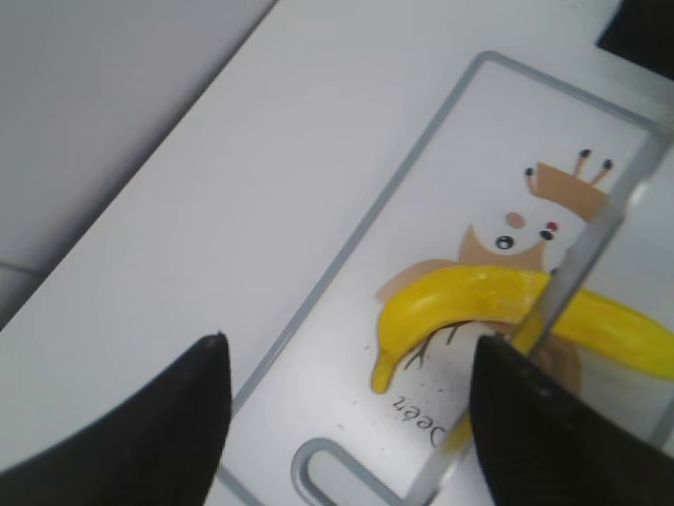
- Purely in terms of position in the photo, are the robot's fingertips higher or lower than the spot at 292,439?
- The robot's fingertips are higher in the photo.
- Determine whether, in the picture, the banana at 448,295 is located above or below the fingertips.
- The banana at 448,295 appears above the fingertips in the picture.
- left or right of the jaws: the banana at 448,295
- The side of the gripper that the banana at 448,295 is on is the right.
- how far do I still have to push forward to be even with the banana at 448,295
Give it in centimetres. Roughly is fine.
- Along where the gripper points, the separation between its tips and the banana at 448,295 is 18 cm.
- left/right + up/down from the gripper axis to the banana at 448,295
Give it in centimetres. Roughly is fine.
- In the gripper frame, pointing the fingers straight at the banana at 448,295 calls for a shift of 6 cm to the right and 7 cm down.
